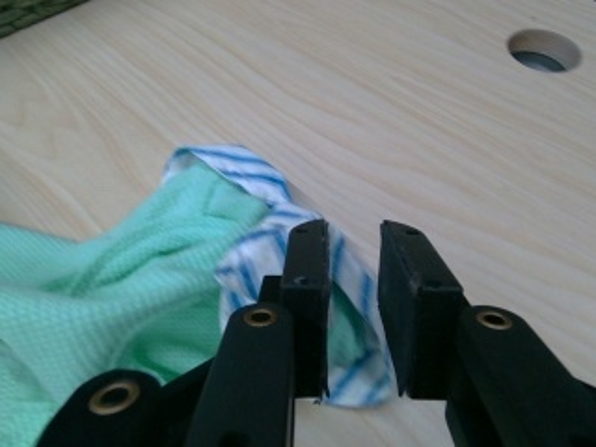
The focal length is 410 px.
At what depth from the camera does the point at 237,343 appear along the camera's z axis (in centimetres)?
6.2

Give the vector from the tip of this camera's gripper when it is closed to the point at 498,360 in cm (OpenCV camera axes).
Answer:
(1.6, 1.3, -5.5)

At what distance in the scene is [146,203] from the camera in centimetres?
20.8

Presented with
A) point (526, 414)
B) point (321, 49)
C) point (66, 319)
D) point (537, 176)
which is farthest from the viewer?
point (321, 49)

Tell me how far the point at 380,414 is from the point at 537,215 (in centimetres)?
12.7

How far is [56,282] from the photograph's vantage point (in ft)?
0.63

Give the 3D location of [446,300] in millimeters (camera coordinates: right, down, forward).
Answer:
(26, 14, 71)

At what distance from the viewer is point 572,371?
0.16m

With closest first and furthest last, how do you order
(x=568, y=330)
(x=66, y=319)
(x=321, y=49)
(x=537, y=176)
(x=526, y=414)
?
(x=526, y=414) < (x=66, y=319) < (x=568, y=330) < (x=537, y=176) < (x=321, y=49)

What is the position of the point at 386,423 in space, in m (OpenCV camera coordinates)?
(0.035, 0.078, 0.156)

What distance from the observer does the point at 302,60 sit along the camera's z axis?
275 millimetres

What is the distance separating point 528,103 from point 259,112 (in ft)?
0.54

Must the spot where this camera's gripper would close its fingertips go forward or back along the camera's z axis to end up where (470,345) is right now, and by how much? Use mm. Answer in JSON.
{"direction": "back", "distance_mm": 50}

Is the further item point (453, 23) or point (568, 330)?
point (453, 23)

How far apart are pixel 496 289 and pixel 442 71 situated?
0.15m

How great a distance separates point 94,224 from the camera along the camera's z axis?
21.2 cm

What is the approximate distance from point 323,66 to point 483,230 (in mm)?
151

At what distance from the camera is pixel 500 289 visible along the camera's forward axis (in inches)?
7.16

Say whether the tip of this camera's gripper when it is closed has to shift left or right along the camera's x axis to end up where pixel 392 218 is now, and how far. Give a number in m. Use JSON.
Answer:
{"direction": "right", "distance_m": 0.035}

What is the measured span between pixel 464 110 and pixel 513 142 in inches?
1.37

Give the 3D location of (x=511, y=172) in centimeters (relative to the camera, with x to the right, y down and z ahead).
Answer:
(11.7, -2.8, 21.7)

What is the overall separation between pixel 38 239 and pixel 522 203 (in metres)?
0.25

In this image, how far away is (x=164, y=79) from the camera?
271 millimetres

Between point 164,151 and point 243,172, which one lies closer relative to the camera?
point 243,172

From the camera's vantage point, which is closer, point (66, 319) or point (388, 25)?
point (66, 319)

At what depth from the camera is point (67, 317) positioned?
14.4 centimetres

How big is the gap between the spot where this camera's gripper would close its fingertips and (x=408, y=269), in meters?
0.04
